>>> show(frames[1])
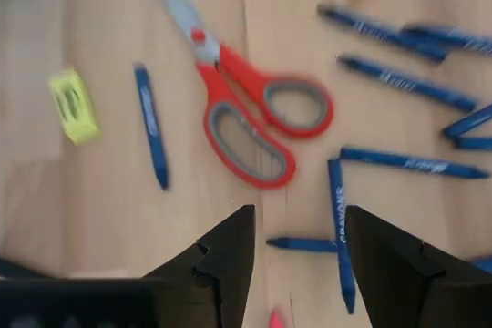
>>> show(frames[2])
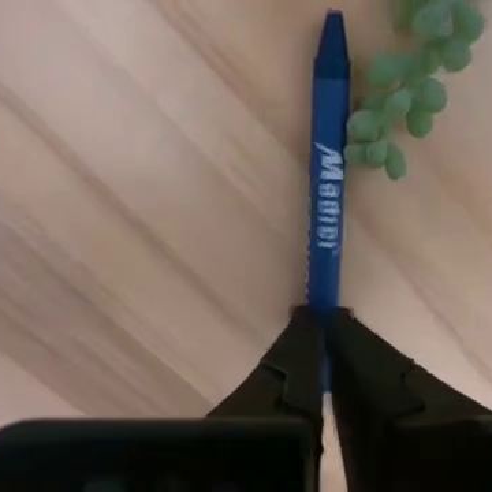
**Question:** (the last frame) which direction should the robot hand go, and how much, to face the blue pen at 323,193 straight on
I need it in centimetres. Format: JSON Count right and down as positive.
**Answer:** {"right_cm": -0.3, "down_cm": -3.4}

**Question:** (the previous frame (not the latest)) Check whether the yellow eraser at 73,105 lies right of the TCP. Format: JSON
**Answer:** {"estimate": false}

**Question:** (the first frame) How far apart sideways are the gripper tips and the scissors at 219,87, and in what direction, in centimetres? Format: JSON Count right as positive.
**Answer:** {"right_cm": -4.6}

